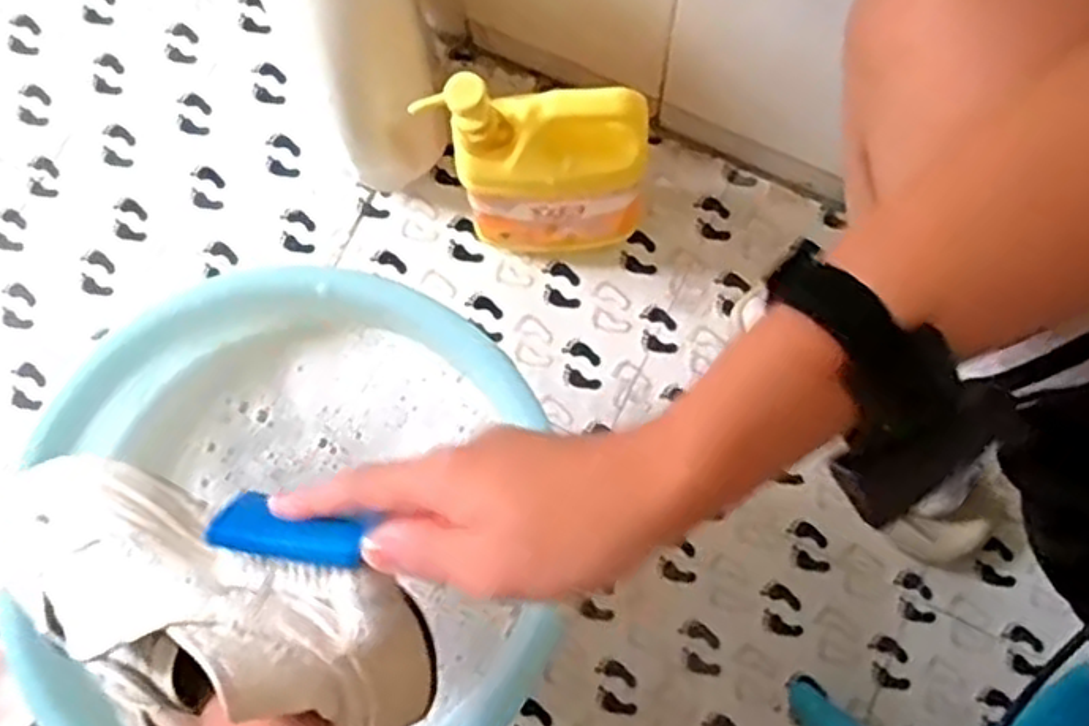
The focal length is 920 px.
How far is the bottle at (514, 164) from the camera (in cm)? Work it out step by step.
Opposite edges: (410, 113), (650, 113)
Real size ~ 19.8 cm
Size in pixels = 650 - 410 = 240 px
Depth = focal length * real size / size in pixels = 920 * 19.8 / 240 = 75.9 cm
